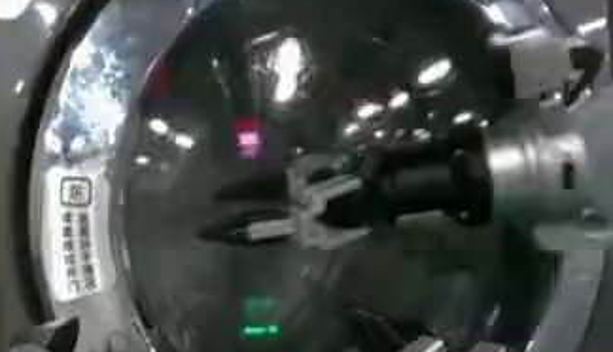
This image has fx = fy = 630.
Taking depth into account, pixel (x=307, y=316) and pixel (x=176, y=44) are 27.9 cm apart.
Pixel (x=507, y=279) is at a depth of 65.9 cm.
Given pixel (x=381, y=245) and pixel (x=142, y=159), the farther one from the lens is pixel (x=381, y=245).
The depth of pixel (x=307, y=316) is 59.7 cm.
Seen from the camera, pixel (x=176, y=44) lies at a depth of 53.4 cm.
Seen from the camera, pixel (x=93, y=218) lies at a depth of 50.8 cm.
